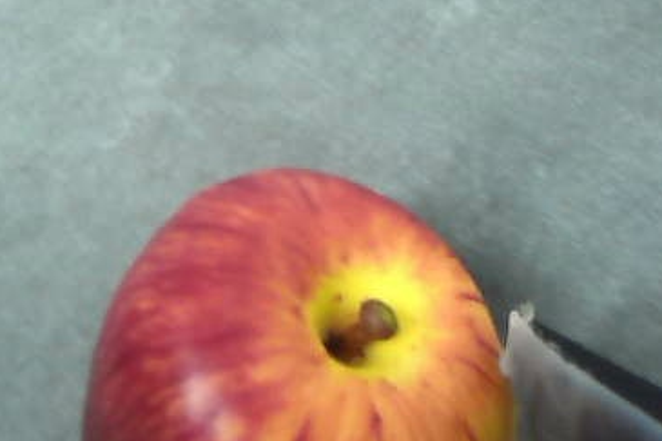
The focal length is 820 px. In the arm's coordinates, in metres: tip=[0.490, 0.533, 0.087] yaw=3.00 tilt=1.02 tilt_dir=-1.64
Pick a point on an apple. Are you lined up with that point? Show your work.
Apple: at (301, 400)
Where the gripper would land, going straight down: (236, 338)
Gap right in the picture: about 0.010 m
Gap up in the picture: about -0.017 m
Picture right, in the arm's axes = (cos(yaw), sin(yaw)) = (cos(3.00), sin(3.00)) = (-0.990, 0.141)
Picture up, in the arm's axes = (-sin(yaw), cos(yaw)) = (-0.141, -0.990)
Move = gap right * picture right + gap up * picture up = 0.010 * (-0.990, 0.141) + (-0.017) * (-0.141, -0.990) = (-0.008, 0.018) m
Target = tip + move = (0.490, 0.533) + (-0.008, 0.018) = (0.482, 0.551) m
Length of the move = sqrt((-0.008)^2 + 0.018^2) = 0.01970 m
Lined up (within 0.02 m)? 0.01970 < 0.02, so yes
